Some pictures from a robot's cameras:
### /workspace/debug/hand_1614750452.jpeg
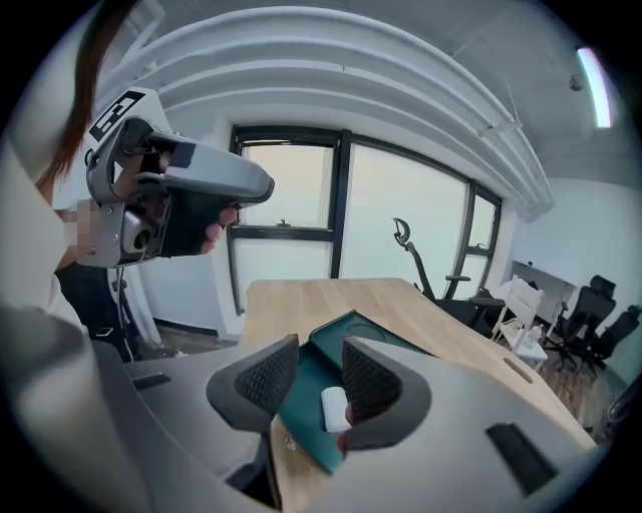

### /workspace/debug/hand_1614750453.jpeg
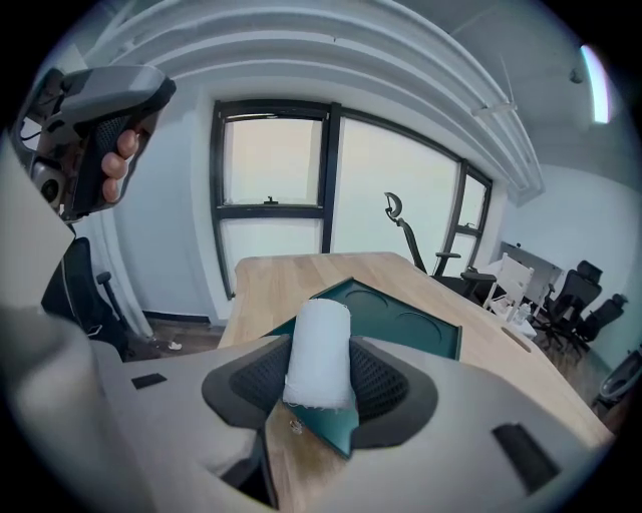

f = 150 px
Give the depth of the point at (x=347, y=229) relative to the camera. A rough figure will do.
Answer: 54 in from the camera.
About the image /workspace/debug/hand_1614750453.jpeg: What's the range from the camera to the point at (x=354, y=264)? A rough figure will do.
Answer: The point at (x=354, y=264) sits about 25 in away.
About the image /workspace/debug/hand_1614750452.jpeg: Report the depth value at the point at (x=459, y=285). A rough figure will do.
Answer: Around 70 in.
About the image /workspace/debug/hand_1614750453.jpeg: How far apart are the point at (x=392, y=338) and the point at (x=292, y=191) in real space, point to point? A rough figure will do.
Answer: That's roughly 48 in.
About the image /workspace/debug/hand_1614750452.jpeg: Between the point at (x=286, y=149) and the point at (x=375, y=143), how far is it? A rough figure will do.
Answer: I'd say 30 in.
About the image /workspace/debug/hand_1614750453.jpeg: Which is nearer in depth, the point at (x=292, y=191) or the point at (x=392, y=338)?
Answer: It's the point at (x=392, y=338).
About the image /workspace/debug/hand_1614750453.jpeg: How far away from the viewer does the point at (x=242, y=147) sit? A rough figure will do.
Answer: 36 in, roughly.
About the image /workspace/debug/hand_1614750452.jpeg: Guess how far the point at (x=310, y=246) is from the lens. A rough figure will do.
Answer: About 51 in from the camera.
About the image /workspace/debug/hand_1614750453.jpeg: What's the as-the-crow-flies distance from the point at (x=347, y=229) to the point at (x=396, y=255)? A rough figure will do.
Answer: They're about 26 in apart.
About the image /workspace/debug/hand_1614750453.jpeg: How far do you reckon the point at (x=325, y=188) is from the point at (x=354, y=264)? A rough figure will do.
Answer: Best guess: 30 in.
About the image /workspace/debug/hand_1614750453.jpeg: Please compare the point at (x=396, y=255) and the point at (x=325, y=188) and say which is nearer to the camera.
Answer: The point at (x=396, y=255) sits closer.
